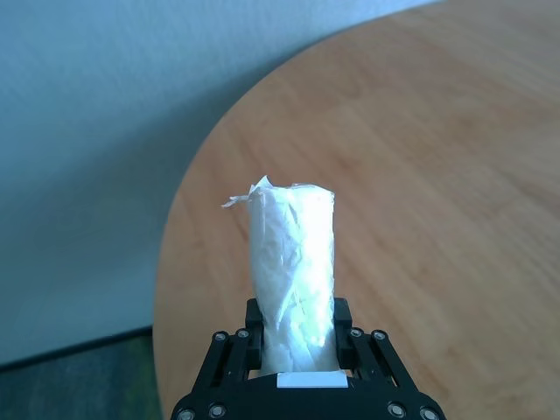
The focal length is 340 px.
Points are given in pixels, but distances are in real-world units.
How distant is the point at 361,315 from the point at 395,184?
0.11m

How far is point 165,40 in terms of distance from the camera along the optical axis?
38.6 cm

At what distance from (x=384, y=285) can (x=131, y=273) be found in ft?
2.17

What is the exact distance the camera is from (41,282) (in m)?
0.70

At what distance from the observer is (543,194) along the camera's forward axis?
242 millimetres

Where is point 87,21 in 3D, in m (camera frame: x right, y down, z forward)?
(-0.197, -0.201, 0.356)

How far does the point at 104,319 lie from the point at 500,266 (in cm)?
95.3

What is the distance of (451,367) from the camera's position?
0.19 meters

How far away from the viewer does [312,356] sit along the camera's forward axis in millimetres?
145

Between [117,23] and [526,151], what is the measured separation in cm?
40.7

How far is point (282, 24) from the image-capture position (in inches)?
15.63

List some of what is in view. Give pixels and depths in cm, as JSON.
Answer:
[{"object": "sandbag", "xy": [291, 262], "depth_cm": 15.9}]

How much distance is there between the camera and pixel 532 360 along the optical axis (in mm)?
188

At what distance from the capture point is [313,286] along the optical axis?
0.16 metres

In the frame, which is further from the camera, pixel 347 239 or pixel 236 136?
pixel 236 136

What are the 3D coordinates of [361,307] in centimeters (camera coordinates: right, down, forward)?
(5.5, 6.1, 22.2)

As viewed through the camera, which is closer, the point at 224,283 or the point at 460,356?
the point at 460,356

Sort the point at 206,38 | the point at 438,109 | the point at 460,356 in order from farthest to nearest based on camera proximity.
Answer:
the point at 206,38 → the point at 438,109 → the point at 460,356
